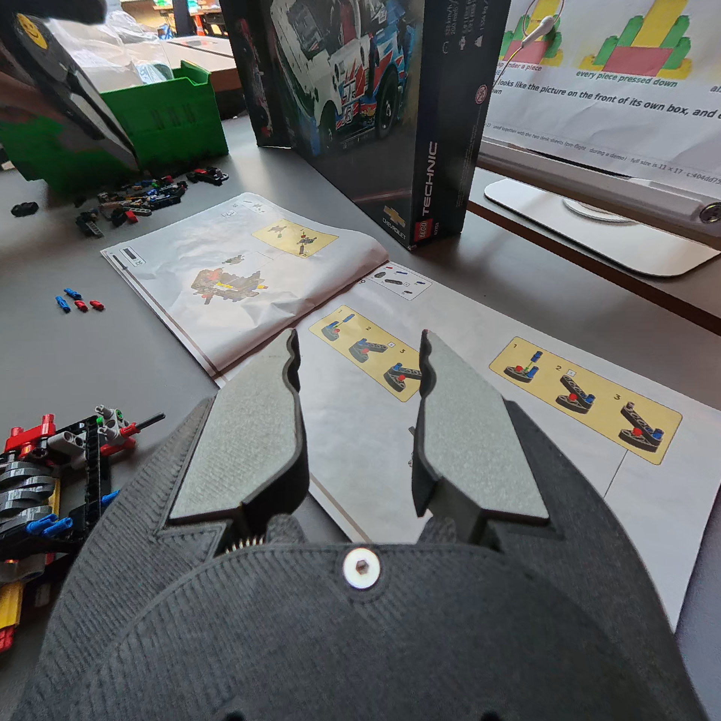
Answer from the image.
The Euclidean distance from the counter at (97, 370) to the partly built model at (50, 468) measures 86 mm.
Relative to the camera, the instruction booklet at (242, 273) sits at a depth of 292 mm.
The distance between the lens and the partly built model at (50, 468) is 173 mm.
The z-distance from the camera to the counter at (97, 370) is 234 mm.
